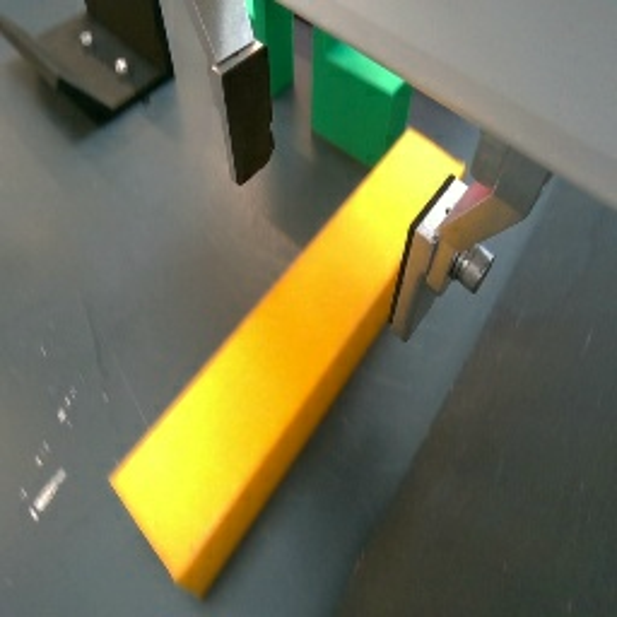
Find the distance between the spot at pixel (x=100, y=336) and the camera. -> 198 millimetres
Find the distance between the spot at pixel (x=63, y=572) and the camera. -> 151 millimetres
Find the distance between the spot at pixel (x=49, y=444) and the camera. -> 173 millimetres
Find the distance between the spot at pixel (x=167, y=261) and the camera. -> 220 millimetres
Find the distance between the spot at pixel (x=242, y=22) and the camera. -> 138 millimetres
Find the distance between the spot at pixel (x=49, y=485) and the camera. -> 165 millimetres
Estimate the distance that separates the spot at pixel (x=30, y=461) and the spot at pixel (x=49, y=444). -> 9 millimetres
